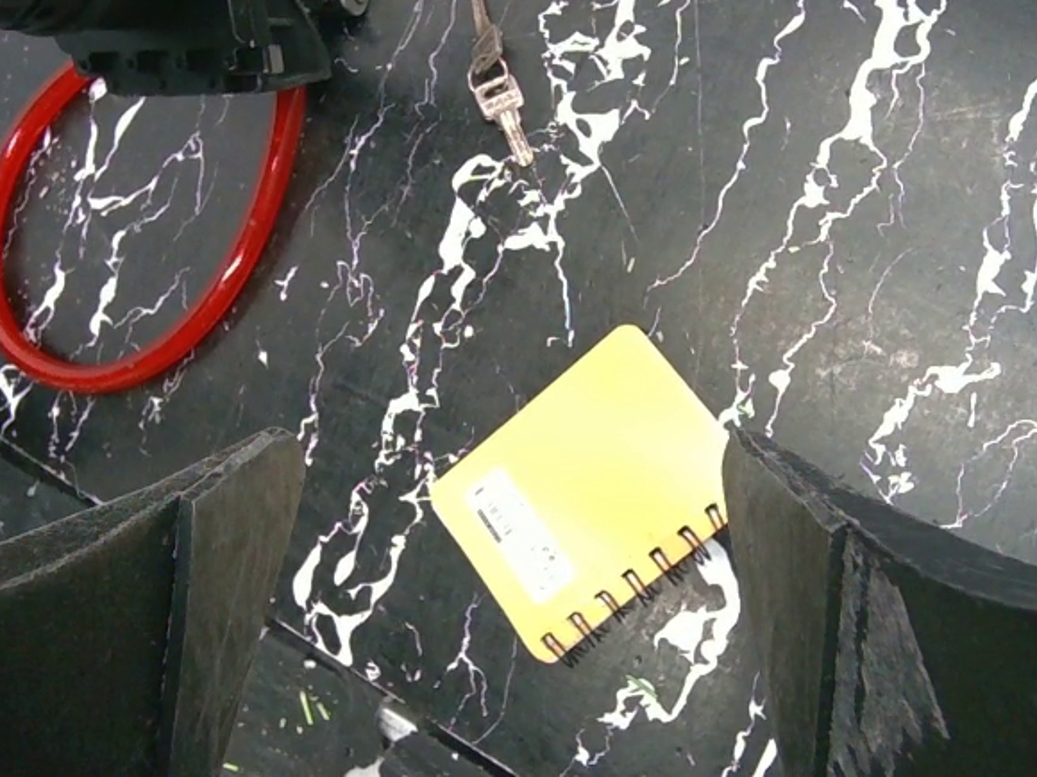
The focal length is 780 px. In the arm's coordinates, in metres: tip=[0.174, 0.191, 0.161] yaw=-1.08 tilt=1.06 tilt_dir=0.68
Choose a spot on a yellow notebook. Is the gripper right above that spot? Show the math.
Yellow notebook: at (599, 492)
Where the gripper would land: (643, 462)
Gap right in the image ≈ -0.016 m
Gap up in the image ≈ -0.011 m
Image right, in the arm's axes = (cos(yaw), sin(yaw)) = (cos(-1.08), sin(-1.08)) = (0.471, -0.882)
Image up, in the arm's axes = (-sin(yaw), cos(yaw)) = (0.882, 0.471)
Move = gap right · image right + gap up · image up = -0.016 · (0.471, -0.882) + (-0.011) · (0.882, 0.471) = (-0.017, 0.009) m
Target = tip + move = (0.174, 0.191) + (-0.017, 0.009) = (0.157, 0.200) m
Distance to move = √((-0.017)² + 0.009²) = 0.019 m
Lined up (within 0.02 m)? 0.019 < 0.02, so yes
